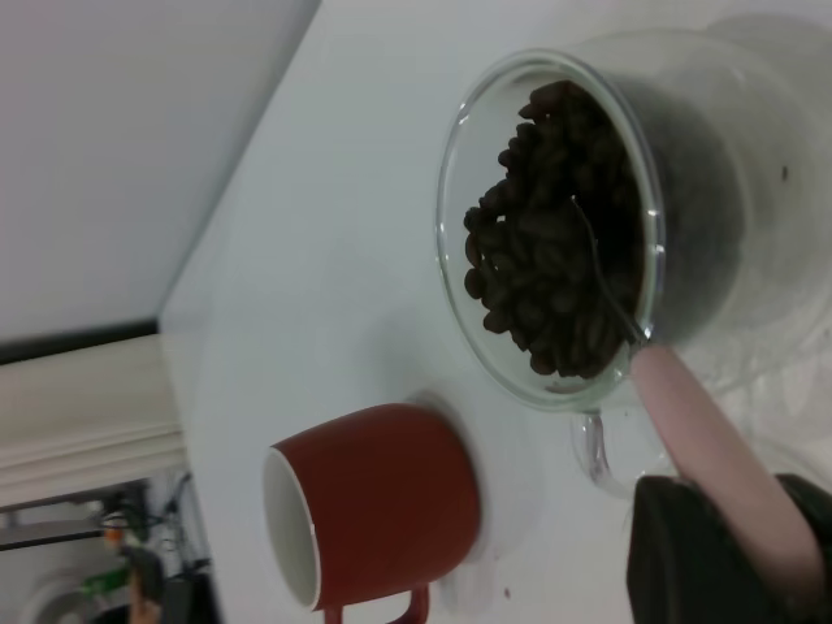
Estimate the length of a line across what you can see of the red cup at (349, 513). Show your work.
Actual size ~ 10.9 cm
Endpoints: (265, 513), (480, 513)
Size in the image = 480 - 265 = 215 px
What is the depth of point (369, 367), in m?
0.467
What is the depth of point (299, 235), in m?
0.530
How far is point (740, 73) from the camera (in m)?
0.223
